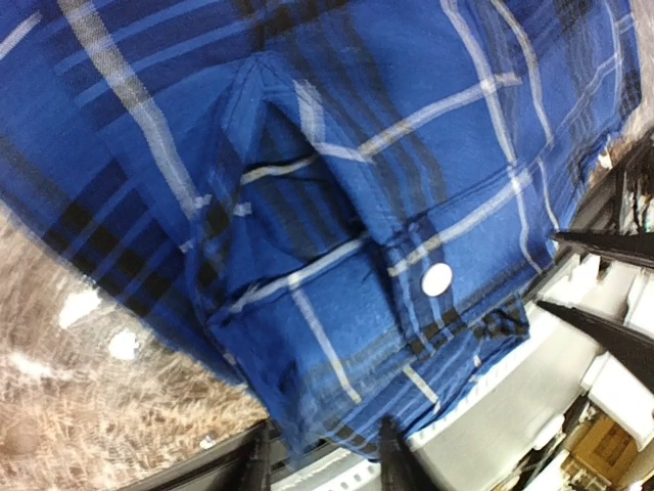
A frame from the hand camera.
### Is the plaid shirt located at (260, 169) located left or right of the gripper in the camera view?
left

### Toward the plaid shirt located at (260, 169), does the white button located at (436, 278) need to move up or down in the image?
up

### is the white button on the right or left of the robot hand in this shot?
right

